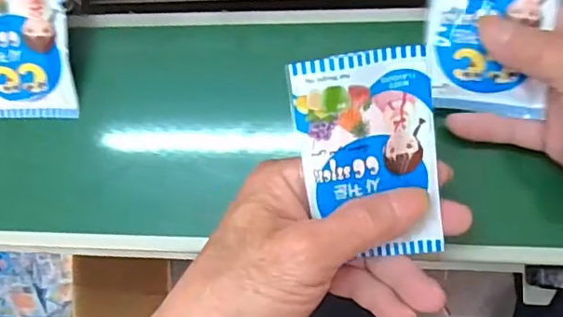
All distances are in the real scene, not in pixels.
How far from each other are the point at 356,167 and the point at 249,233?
0.195ft

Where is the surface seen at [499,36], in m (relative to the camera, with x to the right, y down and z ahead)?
(0.112, -0.063, 0.287)

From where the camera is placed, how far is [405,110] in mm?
264

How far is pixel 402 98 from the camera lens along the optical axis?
262 millimetres

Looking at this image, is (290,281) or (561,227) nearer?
(290,281)

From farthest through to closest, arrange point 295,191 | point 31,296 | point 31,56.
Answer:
point 31,296, point 31,56, point 295,191

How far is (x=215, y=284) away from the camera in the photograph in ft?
0.800

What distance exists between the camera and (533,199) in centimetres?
38.9

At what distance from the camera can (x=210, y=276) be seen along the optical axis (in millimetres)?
247

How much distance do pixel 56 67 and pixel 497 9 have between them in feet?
0.865

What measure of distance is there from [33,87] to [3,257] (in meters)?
0.723

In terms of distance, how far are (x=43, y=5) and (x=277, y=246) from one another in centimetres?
21.8

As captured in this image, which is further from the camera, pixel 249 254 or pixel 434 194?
pixel 434 194

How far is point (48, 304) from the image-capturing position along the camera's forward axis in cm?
93.5

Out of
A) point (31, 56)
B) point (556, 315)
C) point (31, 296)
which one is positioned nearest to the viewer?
point (31, 56)

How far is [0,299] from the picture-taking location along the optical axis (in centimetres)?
97.6

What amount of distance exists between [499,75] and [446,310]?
2.466ft

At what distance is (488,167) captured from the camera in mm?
397

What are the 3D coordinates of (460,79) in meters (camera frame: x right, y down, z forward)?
(0.098, -0.043, 0.307)

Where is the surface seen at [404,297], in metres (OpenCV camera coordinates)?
(0.059, 0.067, 0.270)

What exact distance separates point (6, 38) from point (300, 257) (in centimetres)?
23.6

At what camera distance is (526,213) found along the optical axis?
0.393 metres
